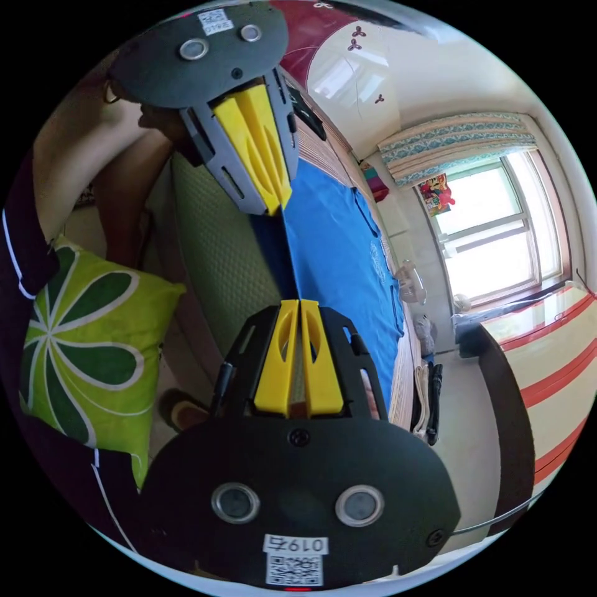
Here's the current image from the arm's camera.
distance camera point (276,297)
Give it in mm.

Depth: 241 mm.

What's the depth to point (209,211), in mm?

230 mm, roughly.

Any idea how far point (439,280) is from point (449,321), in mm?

The distance is about 651 mm.

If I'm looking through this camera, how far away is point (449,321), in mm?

Point (449,321) sits about 1989 mm away.

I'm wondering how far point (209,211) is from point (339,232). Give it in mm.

~279 mm

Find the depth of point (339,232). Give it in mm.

Somewhere near 381 mm.

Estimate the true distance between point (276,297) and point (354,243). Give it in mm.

It's about 317 mm.

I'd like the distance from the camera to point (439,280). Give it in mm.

Around 1923 mm.

